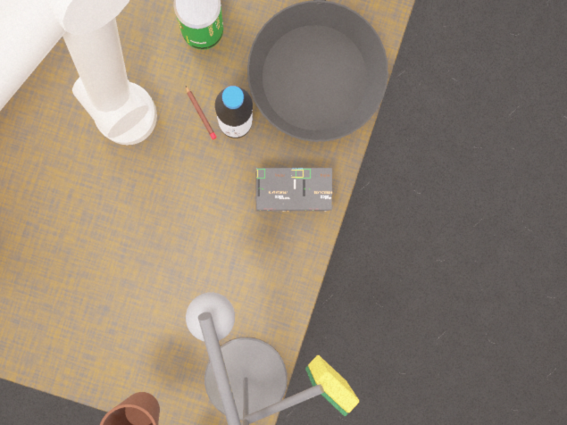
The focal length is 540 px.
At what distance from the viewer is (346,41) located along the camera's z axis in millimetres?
969

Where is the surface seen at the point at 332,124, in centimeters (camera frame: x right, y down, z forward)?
(8.7, -15.6, 96.3)

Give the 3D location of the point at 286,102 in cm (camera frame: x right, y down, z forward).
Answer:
(0.4, -19.5, 95.8)

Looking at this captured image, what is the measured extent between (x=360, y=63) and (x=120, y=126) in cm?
43.6

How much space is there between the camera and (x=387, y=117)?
5.606 ft

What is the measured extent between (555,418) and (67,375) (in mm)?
1521

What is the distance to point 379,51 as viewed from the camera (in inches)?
36.89

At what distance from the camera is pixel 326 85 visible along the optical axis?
3.163ft

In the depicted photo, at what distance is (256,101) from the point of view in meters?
0.915

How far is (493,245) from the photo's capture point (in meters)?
1.721

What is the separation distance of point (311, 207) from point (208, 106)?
0.860 ft

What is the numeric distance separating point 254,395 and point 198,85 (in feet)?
1.825

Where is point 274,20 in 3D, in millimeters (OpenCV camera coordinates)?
(-16, -326, 925)

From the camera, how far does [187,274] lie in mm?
942

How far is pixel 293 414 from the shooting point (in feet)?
5.455

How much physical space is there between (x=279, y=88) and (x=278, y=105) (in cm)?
3.0

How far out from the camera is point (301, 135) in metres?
0.928

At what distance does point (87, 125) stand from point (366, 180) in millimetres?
975
